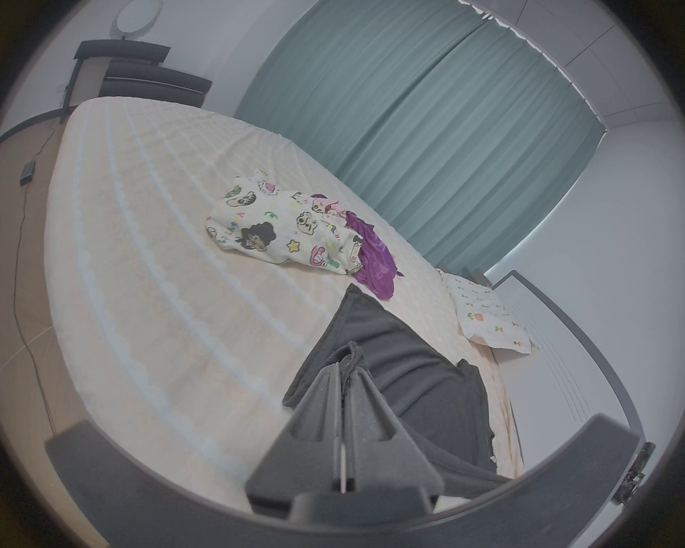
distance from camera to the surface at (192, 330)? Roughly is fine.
approximately 154 mm
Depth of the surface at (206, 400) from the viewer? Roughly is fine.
approximately 122 mm
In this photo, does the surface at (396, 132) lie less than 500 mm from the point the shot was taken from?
no
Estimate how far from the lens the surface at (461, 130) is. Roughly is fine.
approximately 1086 mm
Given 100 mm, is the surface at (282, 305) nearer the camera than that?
no
